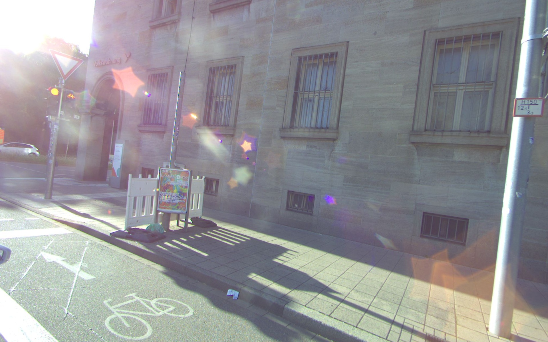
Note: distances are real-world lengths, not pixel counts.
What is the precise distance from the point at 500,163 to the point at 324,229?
3844 millimetres

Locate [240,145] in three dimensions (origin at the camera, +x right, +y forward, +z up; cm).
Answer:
(-108, 873, 99)

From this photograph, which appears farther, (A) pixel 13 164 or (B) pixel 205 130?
(A) pixel 13 164

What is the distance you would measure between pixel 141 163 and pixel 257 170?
5701 mm

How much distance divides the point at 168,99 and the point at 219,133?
10.1 feet

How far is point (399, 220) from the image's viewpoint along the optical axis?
629cm

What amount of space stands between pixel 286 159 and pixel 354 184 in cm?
198

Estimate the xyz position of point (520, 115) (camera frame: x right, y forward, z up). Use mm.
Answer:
(2705, 3106, 671)

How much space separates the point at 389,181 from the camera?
6.42m

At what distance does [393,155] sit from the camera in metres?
6.42

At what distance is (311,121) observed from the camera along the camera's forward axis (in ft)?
24.7

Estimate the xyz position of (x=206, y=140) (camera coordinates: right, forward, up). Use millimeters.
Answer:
(-2328, 9505, 1249)

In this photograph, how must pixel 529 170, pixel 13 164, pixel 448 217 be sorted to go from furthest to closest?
pixel 13 164
pixel 448 217
pixel 529 170

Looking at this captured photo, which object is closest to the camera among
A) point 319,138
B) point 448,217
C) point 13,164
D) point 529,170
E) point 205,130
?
point 529,170

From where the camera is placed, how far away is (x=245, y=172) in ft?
28.0

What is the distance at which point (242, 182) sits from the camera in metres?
8.60

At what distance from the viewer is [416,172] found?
6163 mm

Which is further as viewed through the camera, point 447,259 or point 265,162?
point 265,162

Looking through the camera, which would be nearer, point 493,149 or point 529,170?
point 529,170

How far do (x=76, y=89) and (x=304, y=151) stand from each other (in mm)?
42740

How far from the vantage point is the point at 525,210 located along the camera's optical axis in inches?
121

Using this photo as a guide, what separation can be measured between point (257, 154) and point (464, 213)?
5274mm

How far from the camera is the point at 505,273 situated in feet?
17.3
